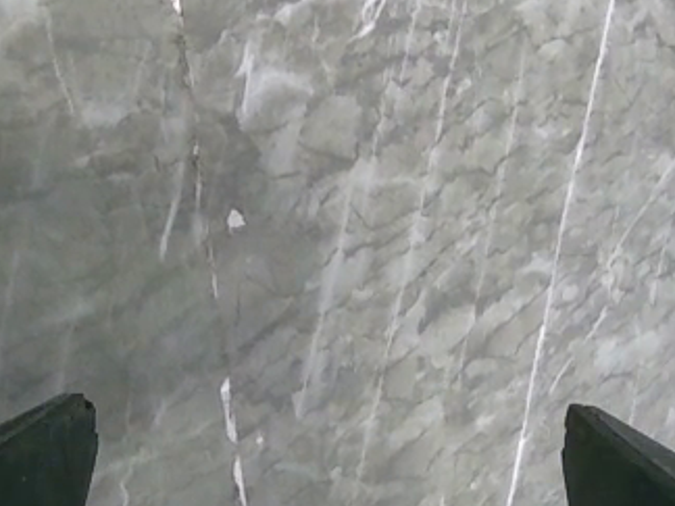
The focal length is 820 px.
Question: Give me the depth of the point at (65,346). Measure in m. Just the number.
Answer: 0.189

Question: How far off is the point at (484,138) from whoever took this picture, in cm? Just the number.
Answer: 27.4

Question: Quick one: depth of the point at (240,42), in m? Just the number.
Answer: 0.213

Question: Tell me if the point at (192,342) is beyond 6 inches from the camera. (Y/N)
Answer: Y

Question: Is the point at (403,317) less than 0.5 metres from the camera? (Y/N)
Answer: Y

